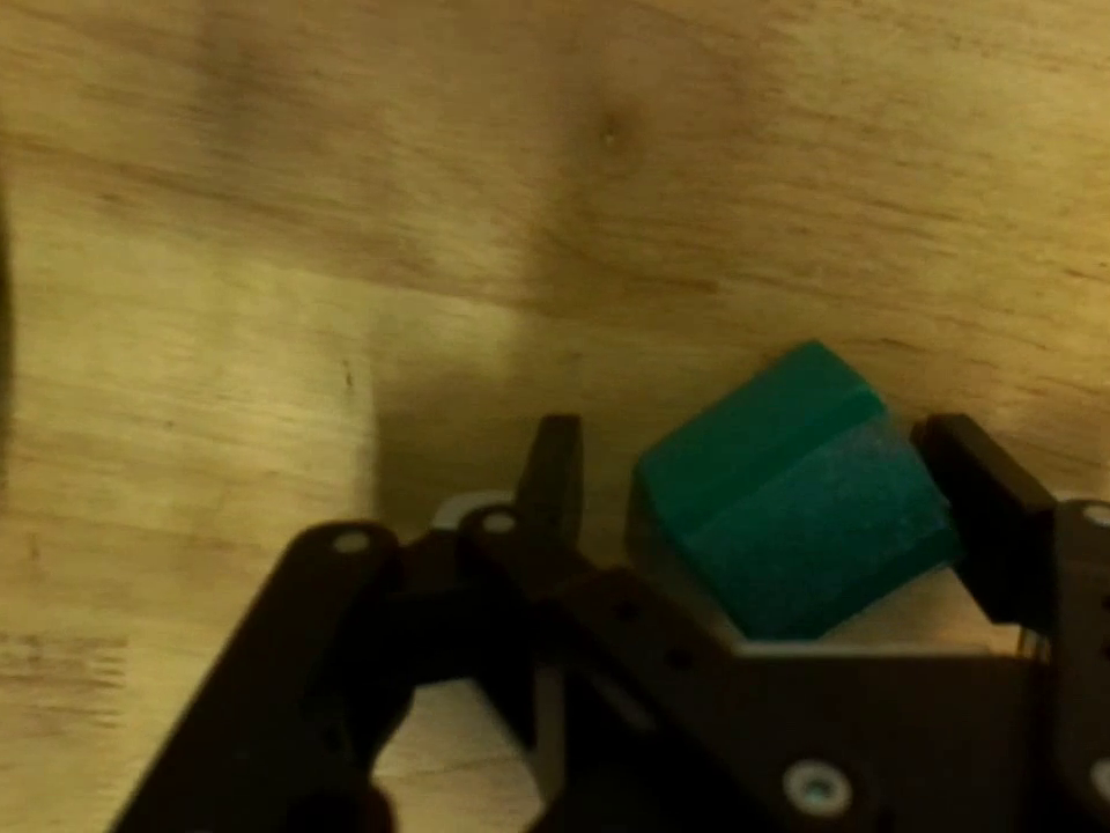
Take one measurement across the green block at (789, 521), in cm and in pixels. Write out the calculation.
True span ~ 4.4 cm
Edge pixels: (710, 406), (854, 615)
Span in pixels = sqrt((854 - 710)**2 + (615 - 406)**2) = 254 px
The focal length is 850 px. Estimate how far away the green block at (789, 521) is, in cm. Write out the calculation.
Depth = focal length * true span / span in pixels = 850 * 4.4 / 254 = 14.7 cm
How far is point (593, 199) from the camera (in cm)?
15.2
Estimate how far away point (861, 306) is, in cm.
16.0
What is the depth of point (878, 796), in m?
0.075
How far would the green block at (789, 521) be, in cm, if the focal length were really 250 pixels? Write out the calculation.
Depth = focal length * true span / span in pixels = 250 * 4.4 / 254 = 4.3 cm
